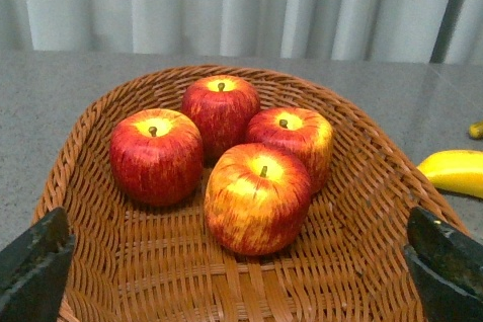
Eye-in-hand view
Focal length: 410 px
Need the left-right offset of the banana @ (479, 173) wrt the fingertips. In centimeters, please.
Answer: right by 23.0
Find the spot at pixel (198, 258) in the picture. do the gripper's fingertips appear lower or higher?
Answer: higher
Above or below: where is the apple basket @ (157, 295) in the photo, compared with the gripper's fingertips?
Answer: below
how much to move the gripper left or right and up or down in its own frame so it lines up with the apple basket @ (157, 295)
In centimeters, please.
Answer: left by 3.1, down by 14.1
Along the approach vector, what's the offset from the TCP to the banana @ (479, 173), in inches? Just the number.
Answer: 7.6
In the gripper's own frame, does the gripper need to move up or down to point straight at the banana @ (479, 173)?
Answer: down
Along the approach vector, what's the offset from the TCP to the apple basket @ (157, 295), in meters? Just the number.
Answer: 0.084
